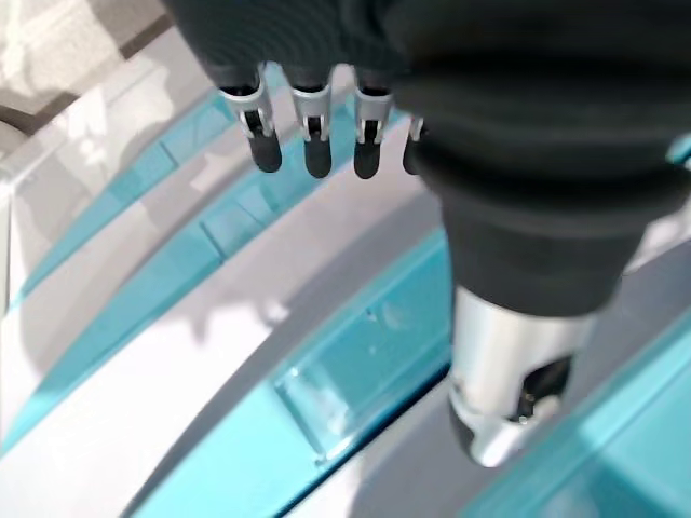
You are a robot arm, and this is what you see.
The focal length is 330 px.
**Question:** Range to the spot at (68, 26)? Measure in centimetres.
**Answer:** 44.4 centimetres

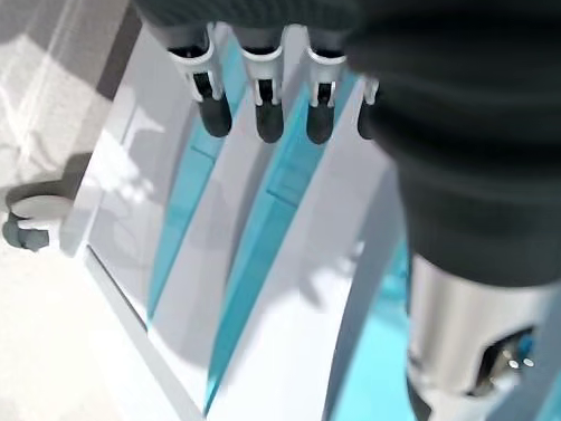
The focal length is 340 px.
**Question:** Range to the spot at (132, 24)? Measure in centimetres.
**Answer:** 58.8 centimetres

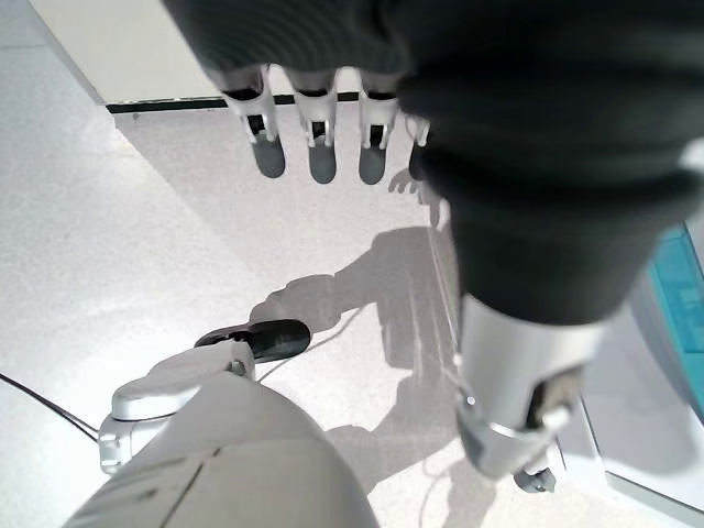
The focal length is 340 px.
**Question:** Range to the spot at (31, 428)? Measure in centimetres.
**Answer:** 51.1 centimetres

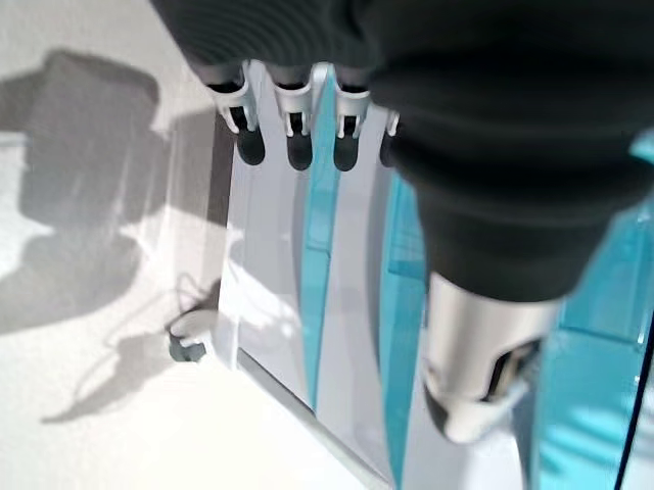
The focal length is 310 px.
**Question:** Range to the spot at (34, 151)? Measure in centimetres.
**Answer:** 44.6 centimetres

